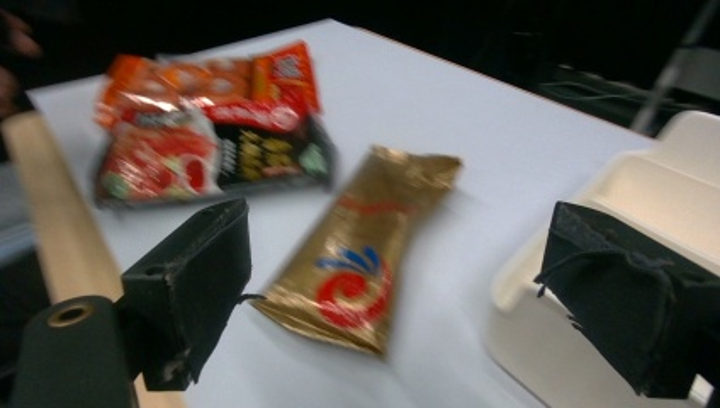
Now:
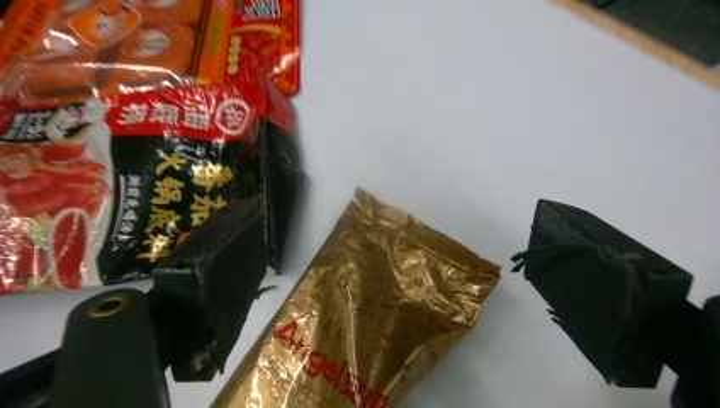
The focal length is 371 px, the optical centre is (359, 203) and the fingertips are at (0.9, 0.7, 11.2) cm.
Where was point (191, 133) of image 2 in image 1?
[260, 124]
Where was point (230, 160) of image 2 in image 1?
[286, 139]
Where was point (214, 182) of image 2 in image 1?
[279, 148]
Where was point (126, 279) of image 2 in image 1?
[235, 187]
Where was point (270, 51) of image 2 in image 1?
[297, 92]
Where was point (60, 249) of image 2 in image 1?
[188, 174]
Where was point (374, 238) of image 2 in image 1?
[387, 166]
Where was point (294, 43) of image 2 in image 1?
[313, 89]
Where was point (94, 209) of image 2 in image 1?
[206, 155]
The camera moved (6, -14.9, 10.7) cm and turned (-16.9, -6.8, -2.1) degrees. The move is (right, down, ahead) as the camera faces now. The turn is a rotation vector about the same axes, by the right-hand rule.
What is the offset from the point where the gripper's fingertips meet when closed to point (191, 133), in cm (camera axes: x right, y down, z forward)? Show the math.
In image 1: (260, 124)
Lens distortion: small
Without the rotation = (260, 124) rotated by (16.9, 6.8, 2.1) degrees = (303, -1)
Parallax in y = -1 - 133 = -134 px
Pixels from centre = -1 - 203 = -204 px
Depth = (focal length · move down - pixels from centre · move ahead) / parallax = (371 · (-14.9) - (-204) · 10.7) / (-134) = (-5527.9 - (-2182.8)) / (-134) = -3345.1 / (-134) = 25.0 cm
Right of the camera = (x - centre x) · depth / focal length = (191 - 359) · 25.0 / 371 = -11.3 cm
Down from the camera = (y - centre y) · depth / focal length = (133 - 203) · 25.0 / 371 = -4.7 cm
From the fingertips = (right, down, depth) - fingertips = (-11.3, -4.7, 25.0) - (0.9, 0.7, 11.2) = (-12.2, -5.4, 13.8) cm
Between the fingers? no
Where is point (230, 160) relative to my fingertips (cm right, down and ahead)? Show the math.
In image 1: (286, 139)
Lens distortion: small
Without the rotation = (286, 139) rotated by (16.9, 6.8, 2.1) degrees = (331, 16)
Parallax in y = 16 - 160 = -144 px
Pixels from centre = 16 - 203 = -187 px
Depth = (focal length · move down - pixels from centre · move ahead) / parallax = (371 · (-14.9) - (-187) · 10.7) / (-144) = (-5527.9 - (-2000.9)) / (-144) = -3527 / (-144) = 24.5 cm
Right of the camera = (x - centre x) · depth / focal length = (230 - 359) · 24.5 / 371 = -8.5 cm
Down from the camera = (y - centre y) · depth / focal length = (160 - 203) · 24.5 / 371 = -2.8 cm
From the fingertips = (right, down, depth) - fingertips = (-8.5, -2.8, 24.5) - (0.9, 0.7, 11.2) = (-9.4, -3.5, 13.3) cm
Between the fingers? no
